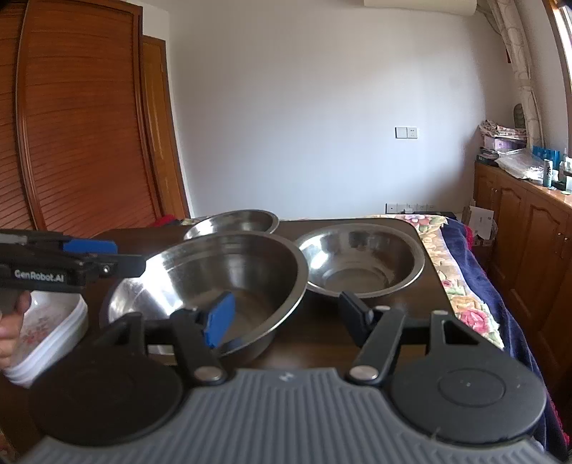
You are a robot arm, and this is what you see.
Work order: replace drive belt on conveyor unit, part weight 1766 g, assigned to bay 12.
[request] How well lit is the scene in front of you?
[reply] The room is fairly bright, with soft light on the pale wall and darker tones in the foreground.
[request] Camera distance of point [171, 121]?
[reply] 6.6 feet.
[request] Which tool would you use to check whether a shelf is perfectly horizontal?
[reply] A spirit level
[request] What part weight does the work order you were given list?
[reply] 1766 g
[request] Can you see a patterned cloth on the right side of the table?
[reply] Yes, a floral one.
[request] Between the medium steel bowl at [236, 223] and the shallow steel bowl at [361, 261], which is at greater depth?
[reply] The medium steel bowl.
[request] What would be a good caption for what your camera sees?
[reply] Steel bowls on a dark table
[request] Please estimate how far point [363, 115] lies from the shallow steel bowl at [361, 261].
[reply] 5.8 feet.
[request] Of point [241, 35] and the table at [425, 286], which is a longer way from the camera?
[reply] Point [241, 35].
